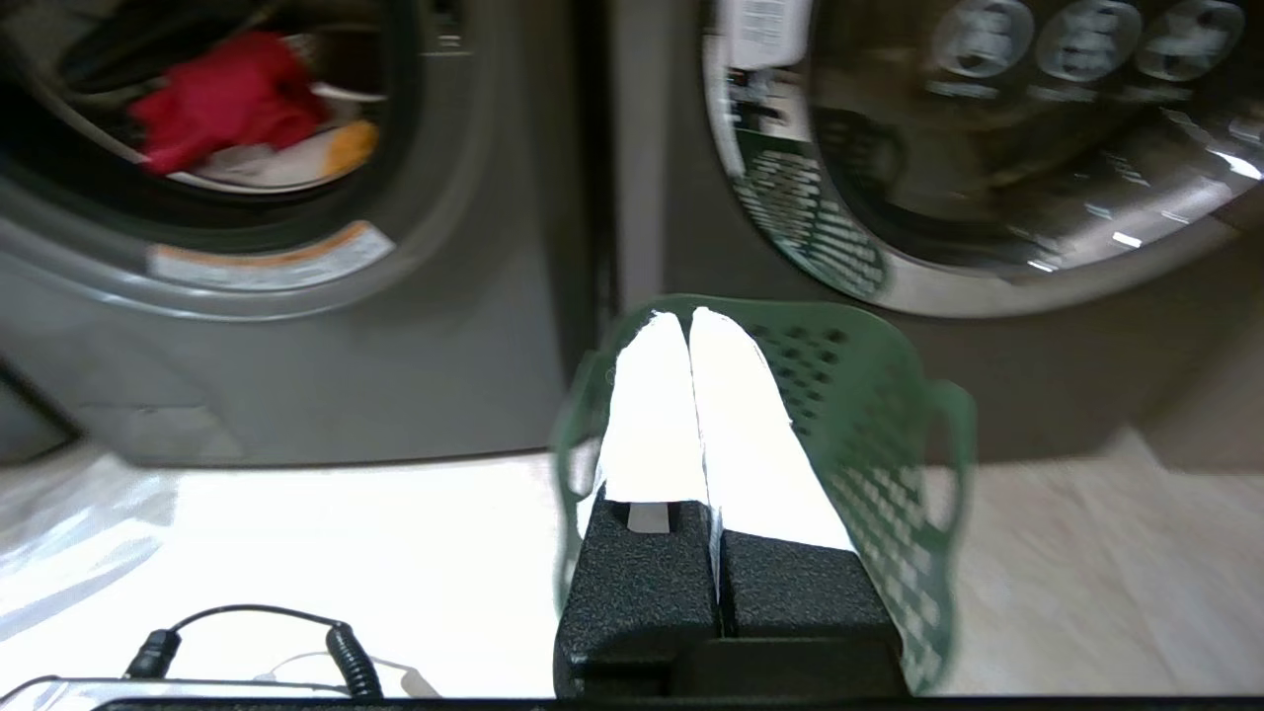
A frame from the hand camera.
> I'd like to know the distance between the red-pink garment at column 234, row 100 and the laundry basket at column 866, row 406. Measure in cm. No need to be exact. Spell it out.
Seventy-two centimetres.
> Looking at this picture, how long is the red-pink garment at column 234, row 100 in cm? No need to be exact. Spell it out.
Eighteen centimetres.
